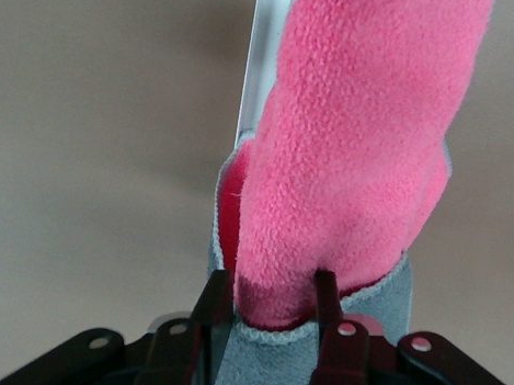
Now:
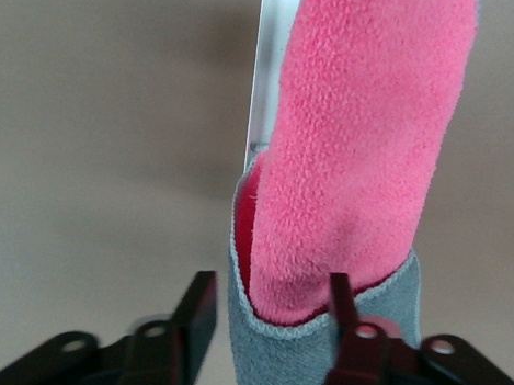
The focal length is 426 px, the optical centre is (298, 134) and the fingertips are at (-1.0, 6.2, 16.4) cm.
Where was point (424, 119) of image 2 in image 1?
[441, 118]
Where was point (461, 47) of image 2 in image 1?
[477, 44]
